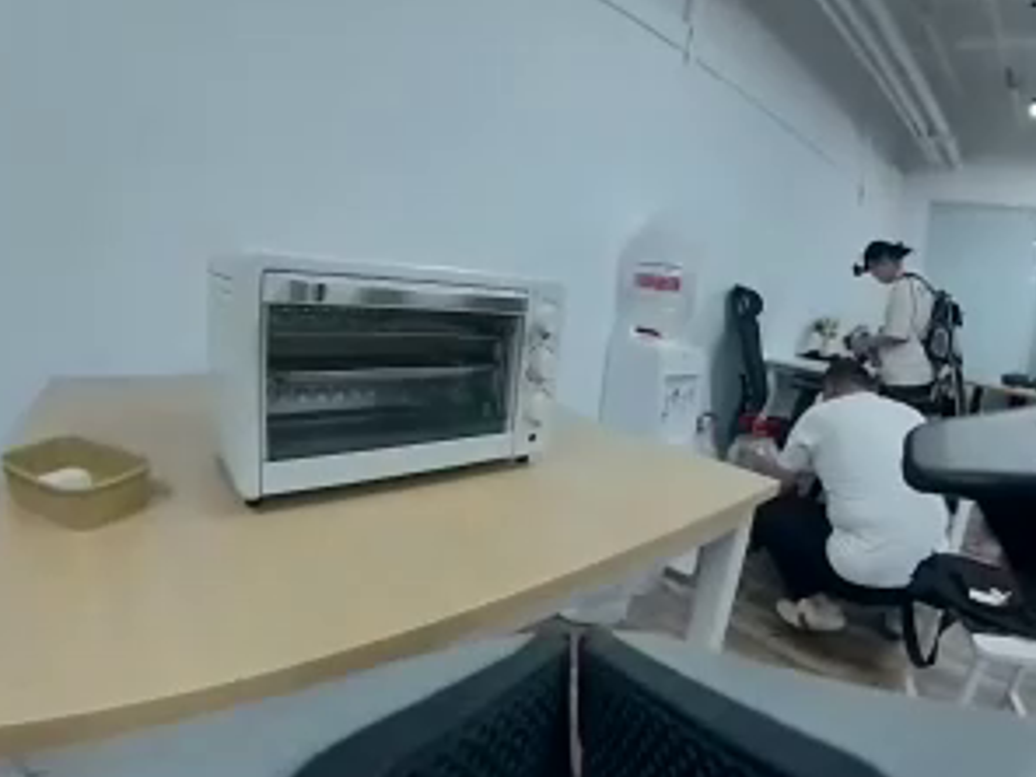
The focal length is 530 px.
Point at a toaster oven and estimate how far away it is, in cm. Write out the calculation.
Pixel: (383, 376)
Edge pixels: (367, 483), (386, 267)
Size in pixels = √((386 - 367)² + (483 - 267)²) = 217 px
Real size ≈ 24.7 cm
Depth = focal length × real size / size in pixels = 530 × 24.7 / 217 = 60.3 cm
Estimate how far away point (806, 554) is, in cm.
162.8
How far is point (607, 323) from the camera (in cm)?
209.9
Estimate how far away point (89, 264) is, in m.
0.929
